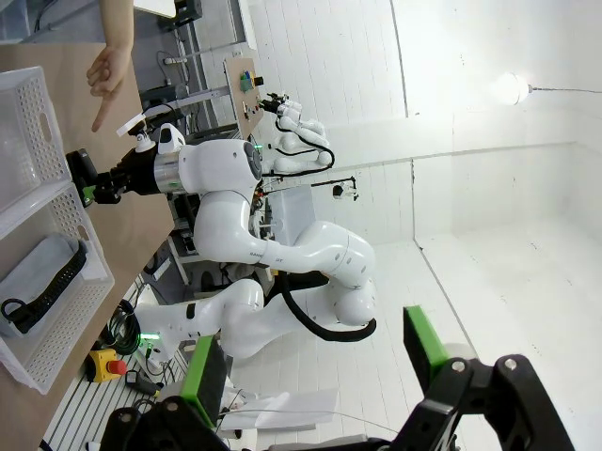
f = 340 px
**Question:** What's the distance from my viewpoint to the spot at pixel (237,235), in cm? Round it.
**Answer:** About 57cm

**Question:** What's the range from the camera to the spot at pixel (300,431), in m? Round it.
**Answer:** About 2.06m

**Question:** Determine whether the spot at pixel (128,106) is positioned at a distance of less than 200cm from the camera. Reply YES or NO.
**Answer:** YES

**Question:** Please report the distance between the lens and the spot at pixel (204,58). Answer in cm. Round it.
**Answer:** About 326cm

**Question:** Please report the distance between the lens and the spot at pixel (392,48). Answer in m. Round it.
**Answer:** About 3.12m

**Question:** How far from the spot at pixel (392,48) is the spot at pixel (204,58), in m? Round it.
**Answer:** About 2.00m

